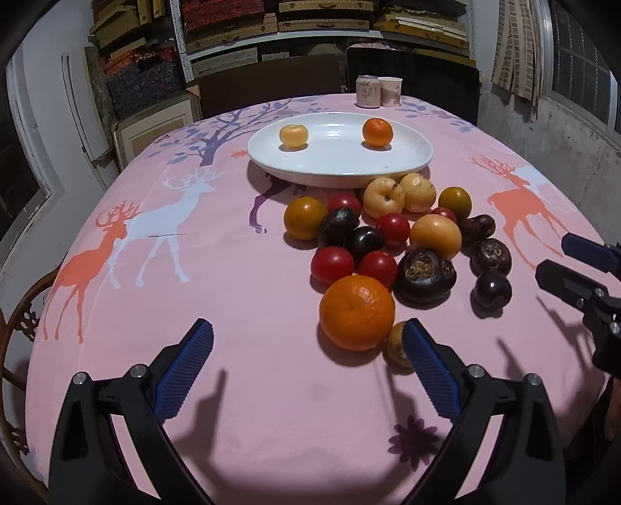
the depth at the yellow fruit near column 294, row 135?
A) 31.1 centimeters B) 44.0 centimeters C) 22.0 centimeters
A) 31.1 centimeters
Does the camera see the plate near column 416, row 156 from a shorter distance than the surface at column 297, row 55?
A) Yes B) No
A) Yes
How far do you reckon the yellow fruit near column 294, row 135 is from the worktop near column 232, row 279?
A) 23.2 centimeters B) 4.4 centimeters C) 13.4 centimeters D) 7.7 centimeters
A) 23.2 centimeters
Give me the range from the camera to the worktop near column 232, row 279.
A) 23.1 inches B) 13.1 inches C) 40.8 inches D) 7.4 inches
D) 7.4 inches
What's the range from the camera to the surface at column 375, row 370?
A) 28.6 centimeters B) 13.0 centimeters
B) 13.0 centimeters
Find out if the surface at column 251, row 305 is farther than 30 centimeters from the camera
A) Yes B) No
B) No
